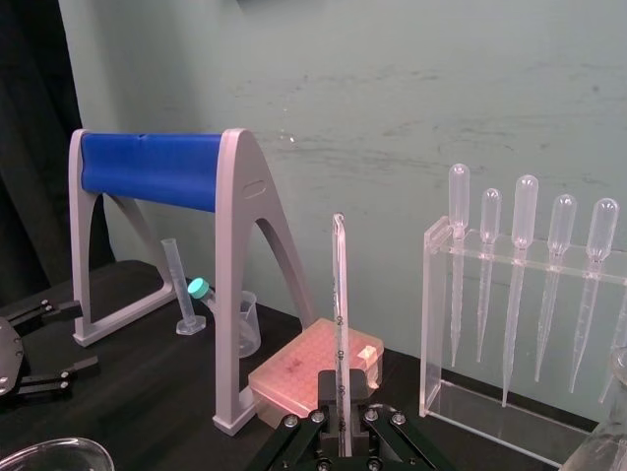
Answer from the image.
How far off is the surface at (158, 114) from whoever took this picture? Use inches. 40.0 in
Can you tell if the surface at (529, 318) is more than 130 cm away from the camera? No
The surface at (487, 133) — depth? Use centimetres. 55.7 cm
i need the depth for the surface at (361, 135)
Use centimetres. 68.3 cm
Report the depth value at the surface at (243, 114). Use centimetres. 83.6 cm
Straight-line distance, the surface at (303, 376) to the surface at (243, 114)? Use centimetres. 63.1 cm
